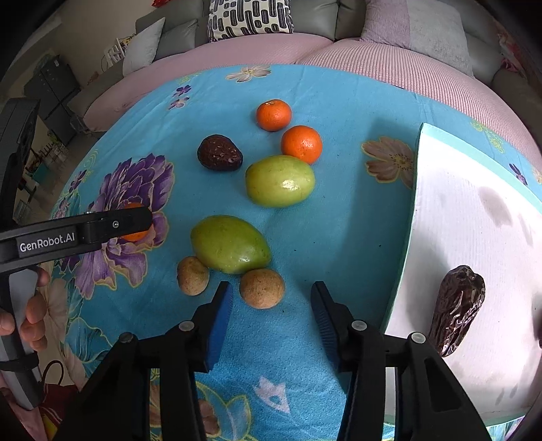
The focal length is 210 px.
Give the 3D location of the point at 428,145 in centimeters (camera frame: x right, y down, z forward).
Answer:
(15.6, -8.6, 14.7)

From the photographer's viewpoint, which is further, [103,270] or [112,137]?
[112,137]

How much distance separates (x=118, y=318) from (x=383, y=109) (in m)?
0.36

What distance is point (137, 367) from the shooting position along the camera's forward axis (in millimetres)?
53

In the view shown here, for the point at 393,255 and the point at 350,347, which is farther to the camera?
the point at 393,255

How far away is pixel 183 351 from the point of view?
0.06m

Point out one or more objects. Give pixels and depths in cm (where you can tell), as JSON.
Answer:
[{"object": "dark wrinkled fruit", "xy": [219, 152], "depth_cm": 16.9}, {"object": "green mango-like fruit", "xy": [230, 244], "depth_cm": 11.9}, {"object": "dried date", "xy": [457, 309]}, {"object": "round brown fruit", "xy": [261, 288], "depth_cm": 11.2}]

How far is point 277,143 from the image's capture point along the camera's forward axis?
0.19m

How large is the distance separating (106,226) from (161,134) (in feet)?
0.69

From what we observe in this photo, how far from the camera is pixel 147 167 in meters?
0.21

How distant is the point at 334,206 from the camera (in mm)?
149

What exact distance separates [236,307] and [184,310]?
3.9cm

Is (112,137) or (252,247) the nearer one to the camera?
(252,247)

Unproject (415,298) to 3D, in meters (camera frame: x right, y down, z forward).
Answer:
(0.094, 0.042, 0.106)

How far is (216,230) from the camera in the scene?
0.400ft

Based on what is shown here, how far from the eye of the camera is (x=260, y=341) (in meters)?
0.12

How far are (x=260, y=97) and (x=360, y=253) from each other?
0.802 feet

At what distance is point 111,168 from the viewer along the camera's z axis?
0.23m
